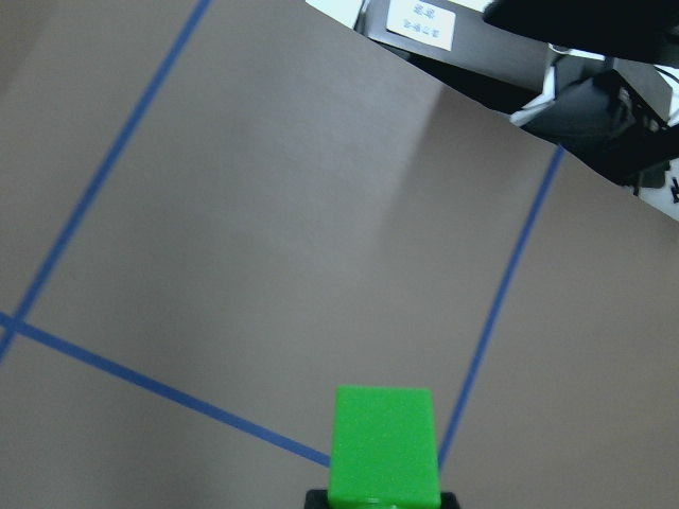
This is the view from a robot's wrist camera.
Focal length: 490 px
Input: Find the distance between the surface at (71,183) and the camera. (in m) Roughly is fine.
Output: 0.43 meters
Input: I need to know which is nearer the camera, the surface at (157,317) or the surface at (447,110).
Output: the surface at (157,317)
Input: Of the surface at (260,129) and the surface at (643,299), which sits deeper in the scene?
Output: the surface at (643,299)
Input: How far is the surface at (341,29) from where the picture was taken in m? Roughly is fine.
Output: 0.51 meters
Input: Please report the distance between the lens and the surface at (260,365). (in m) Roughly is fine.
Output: 0.45 meters
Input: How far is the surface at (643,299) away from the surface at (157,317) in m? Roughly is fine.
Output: 0.52 meters
